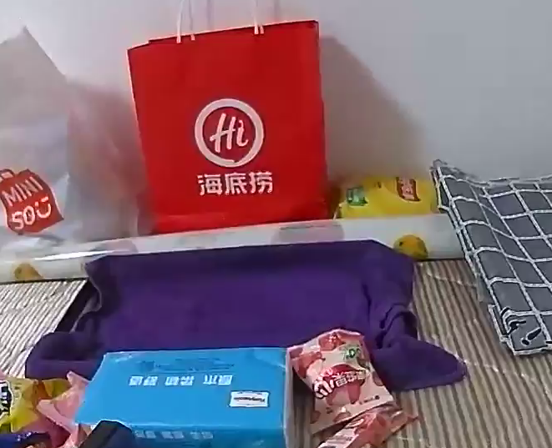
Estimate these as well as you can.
Operator: what is distance between the surface at (321, 281) and the surface at (242, 150)
(in m) A rough figure will do.
Robot: 0.18
Operator: Does the gap between the lens and the surface at (78, 392) exceed 0.2 m?
Robot: Yes.
Operator: The surface at (519, 54) is how far from the surface at (498, 135)? (in m) A rough figure will do.
Robot: 0.12
Operator: Say whether the surface at (321, 281) sits closer to the lens than the surface at (139, 233) does.
Robot: Yes.
